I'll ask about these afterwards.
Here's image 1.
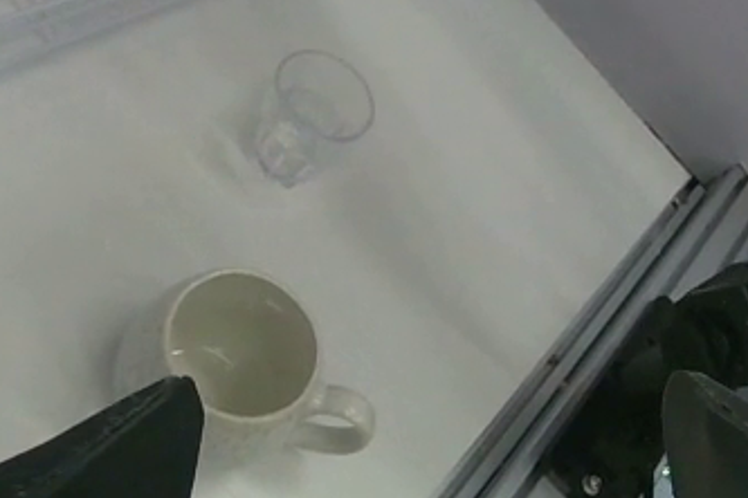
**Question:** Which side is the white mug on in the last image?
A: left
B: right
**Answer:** A

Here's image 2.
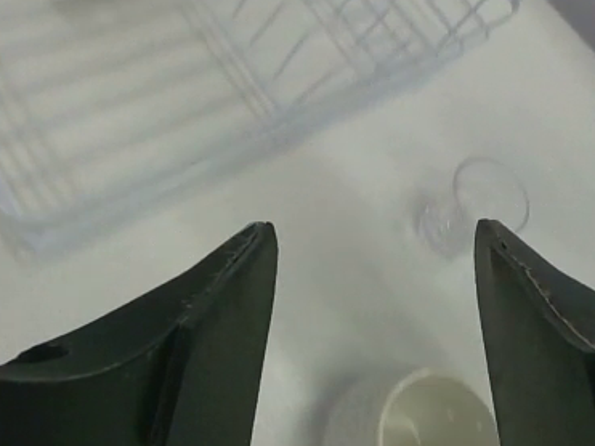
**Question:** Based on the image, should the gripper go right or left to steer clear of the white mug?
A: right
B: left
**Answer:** B

